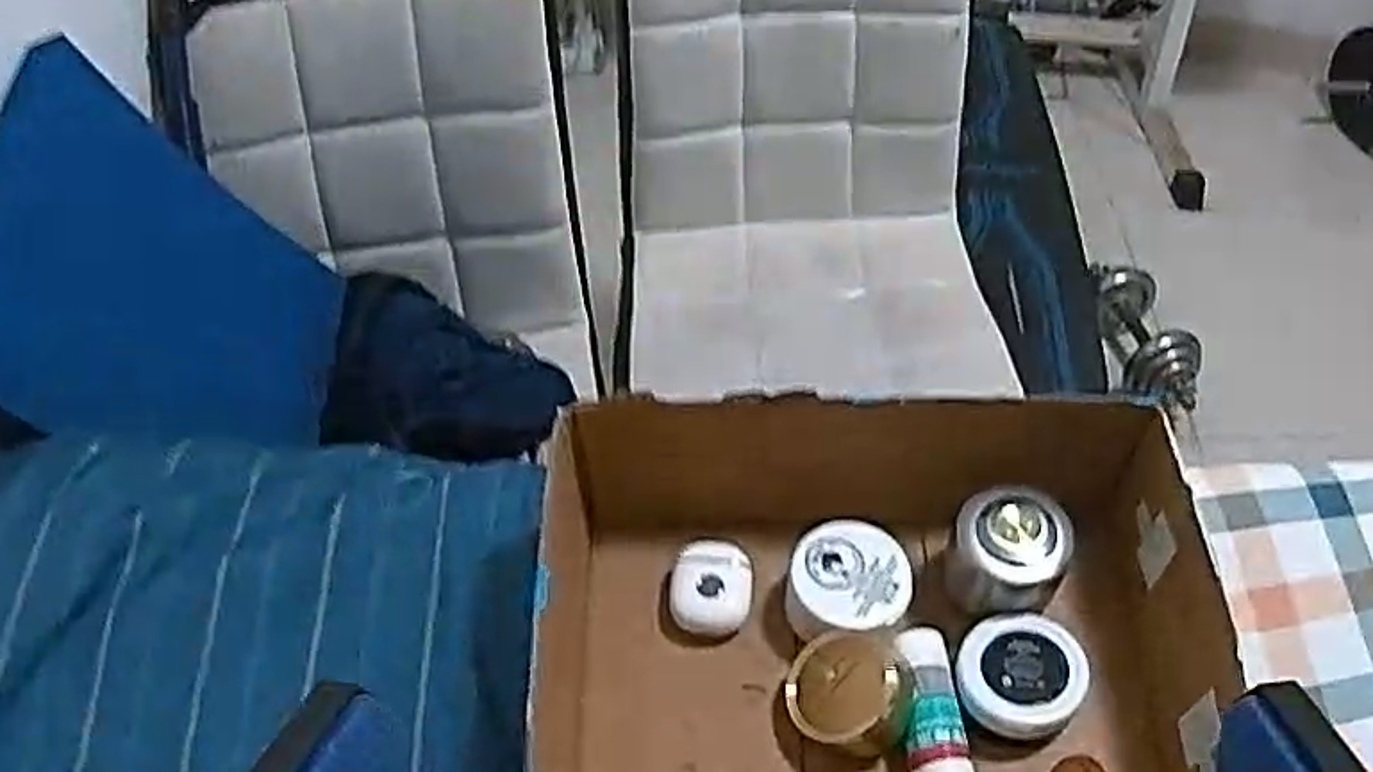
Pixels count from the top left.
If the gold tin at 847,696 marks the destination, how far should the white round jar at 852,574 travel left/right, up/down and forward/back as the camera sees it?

left: 0.5 cm, then down: 5.6 cm, then back: 4.8 cm

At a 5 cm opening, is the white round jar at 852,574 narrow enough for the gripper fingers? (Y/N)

N

